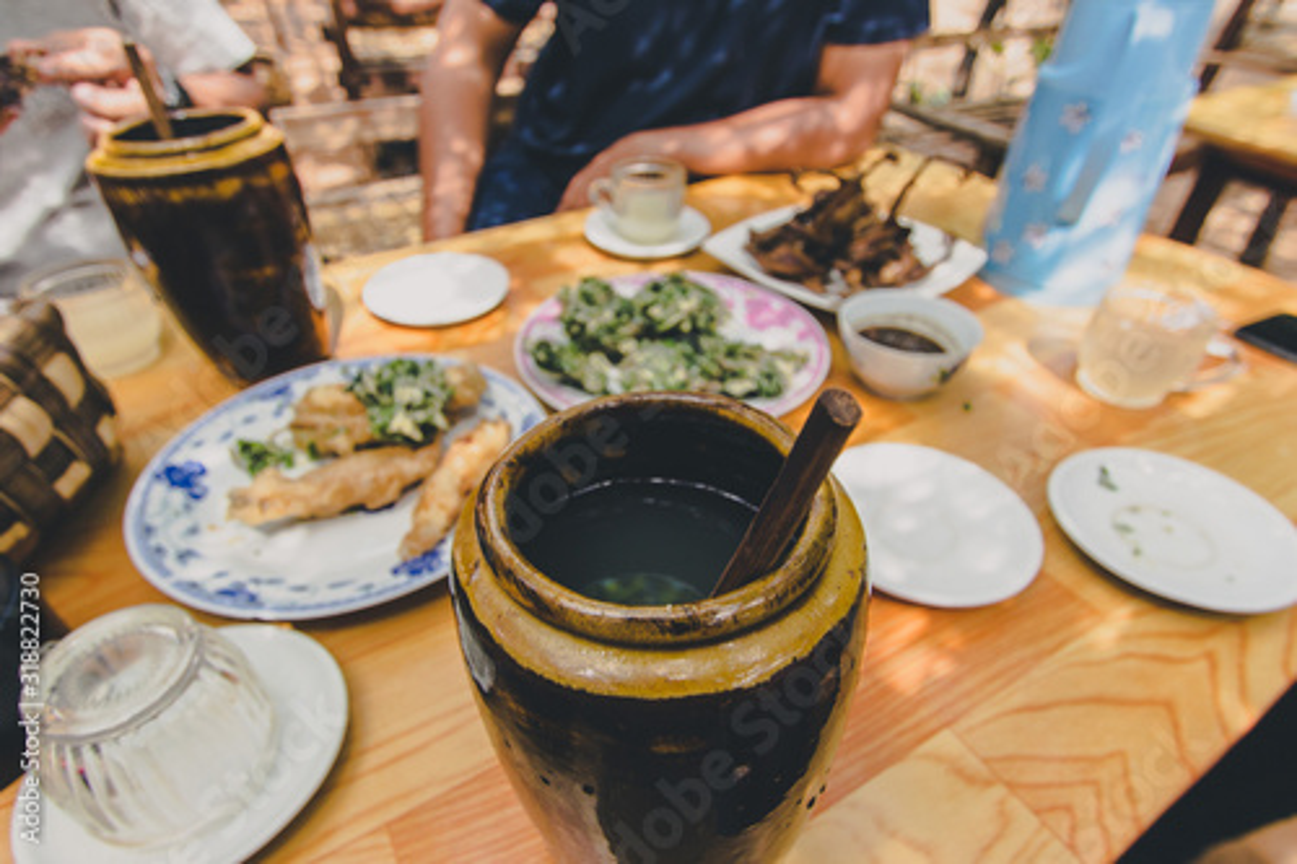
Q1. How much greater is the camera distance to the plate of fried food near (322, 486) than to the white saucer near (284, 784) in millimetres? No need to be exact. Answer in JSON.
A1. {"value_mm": 124}

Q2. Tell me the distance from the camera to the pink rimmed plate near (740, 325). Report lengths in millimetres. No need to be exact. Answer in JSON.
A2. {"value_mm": 661}

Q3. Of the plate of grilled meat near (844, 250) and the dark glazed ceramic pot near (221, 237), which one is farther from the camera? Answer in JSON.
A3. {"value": "plate of grilled meat"}

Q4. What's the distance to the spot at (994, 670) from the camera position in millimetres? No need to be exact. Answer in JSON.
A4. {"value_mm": 417}

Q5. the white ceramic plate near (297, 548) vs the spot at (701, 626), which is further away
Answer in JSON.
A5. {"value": "white ceramic plate near (297, 548)"}

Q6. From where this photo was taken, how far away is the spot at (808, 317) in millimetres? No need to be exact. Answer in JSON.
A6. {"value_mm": 650}

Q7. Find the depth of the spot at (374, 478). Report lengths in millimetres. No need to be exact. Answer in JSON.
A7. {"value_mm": 493}

